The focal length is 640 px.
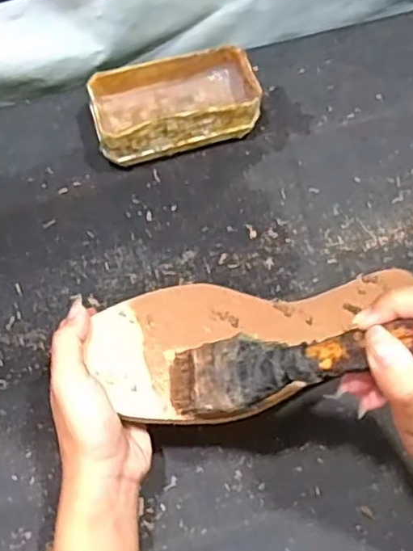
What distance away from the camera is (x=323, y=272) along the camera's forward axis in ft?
1.616

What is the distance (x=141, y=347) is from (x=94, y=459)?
7.1 centimetres

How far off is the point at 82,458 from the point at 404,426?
165 millimetres

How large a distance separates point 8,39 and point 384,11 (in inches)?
19.07

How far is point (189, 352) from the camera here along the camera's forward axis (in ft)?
1.182

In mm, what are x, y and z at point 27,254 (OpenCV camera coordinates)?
(-141, -17, 499)

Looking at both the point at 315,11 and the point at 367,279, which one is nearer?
the point at 367,279

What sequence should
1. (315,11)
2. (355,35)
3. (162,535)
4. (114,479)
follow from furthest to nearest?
1. (315,11)
2. (355,35)
3. (162,535)
4. (114,479)

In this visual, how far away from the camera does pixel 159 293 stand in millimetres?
395

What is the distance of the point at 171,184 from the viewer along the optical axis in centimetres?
51.2

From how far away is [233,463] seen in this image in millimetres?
413

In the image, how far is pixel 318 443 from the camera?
418 mm

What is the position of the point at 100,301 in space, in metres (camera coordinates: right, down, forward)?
(-0.082, 0.021, 0.494)

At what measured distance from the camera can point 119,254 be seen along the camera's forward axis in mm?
508

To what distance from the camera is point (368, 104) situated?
53.9cm

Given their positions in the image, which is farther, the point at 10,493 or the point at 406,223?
the point at 406,223

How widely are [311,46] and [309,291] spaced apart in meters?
0.223

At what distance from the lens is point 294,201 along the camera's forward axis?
0.520 meters

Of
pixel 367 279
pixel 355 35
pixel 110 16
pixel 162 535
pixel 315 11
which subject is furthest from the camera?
pixel 315 11

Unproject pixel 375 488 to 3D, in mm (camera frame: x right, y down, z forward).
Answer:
(105, 133, 406)

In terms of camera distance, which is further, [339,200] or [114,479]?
[339,200]

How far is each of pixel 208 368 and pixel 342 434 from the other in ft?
0.409

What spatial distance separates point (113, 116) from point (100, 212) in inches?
3.11
